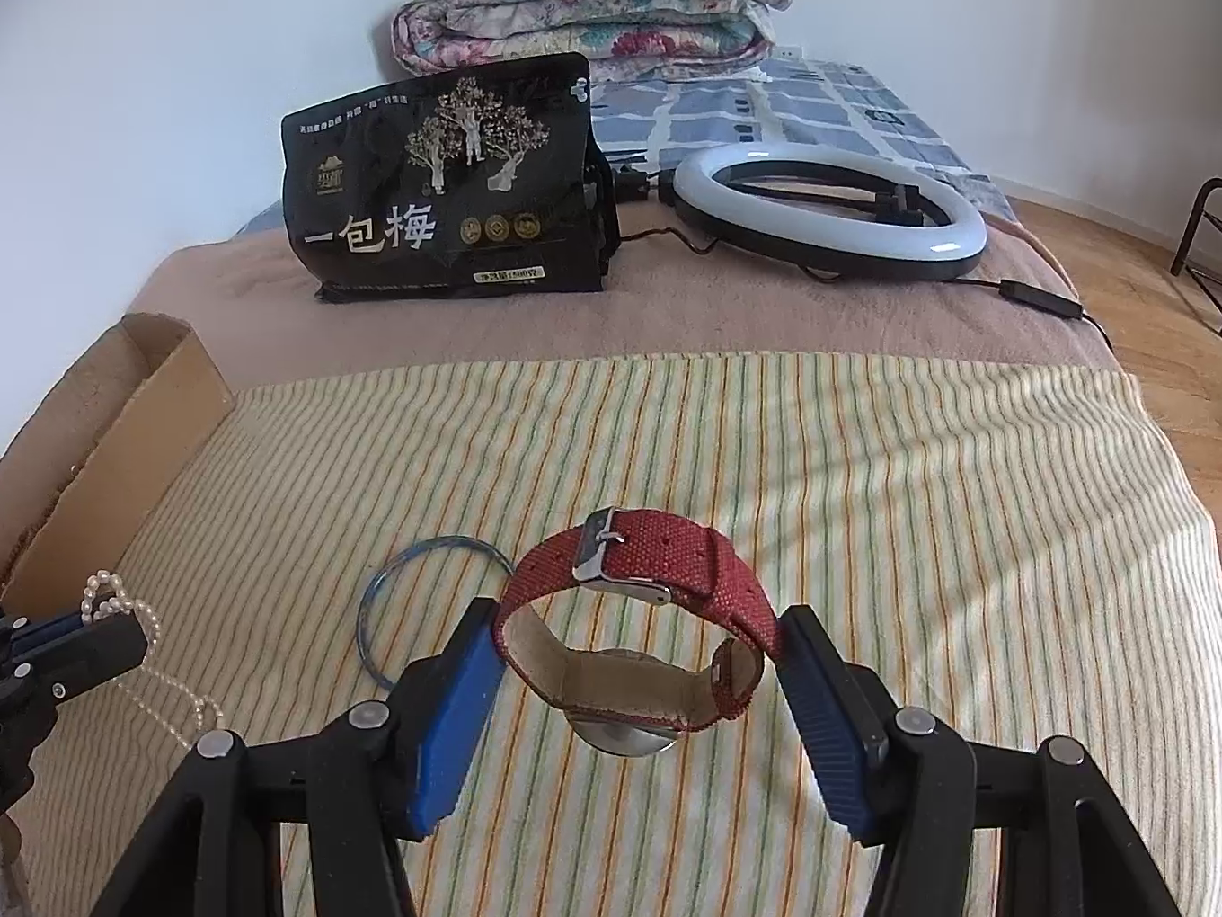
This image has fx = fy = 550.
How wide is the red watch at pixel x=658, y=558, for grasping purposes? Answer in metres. 0.054 m
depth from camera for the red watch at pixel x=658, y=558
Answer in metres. 0.097 m
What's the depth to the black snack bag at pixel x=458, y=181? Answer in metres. 0.295 m
